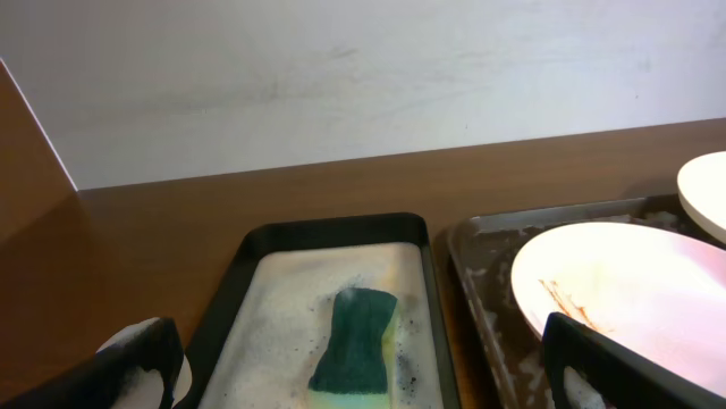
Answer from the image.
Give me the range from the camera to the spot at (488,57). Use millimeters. Depth: 544 mm.
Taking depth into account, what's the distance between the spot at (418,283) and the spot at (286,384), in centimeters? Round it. roughly 14 cm
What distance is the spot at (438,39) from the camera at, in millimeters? The camera is 532 mm from the spot at (438,39).
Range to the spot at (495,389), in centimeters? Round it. Close to 25 cm.
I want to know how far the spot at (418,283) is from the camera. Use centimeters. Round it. Its depth is about 34 cm.
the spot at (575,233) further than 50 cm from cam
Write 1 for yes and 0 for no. 0
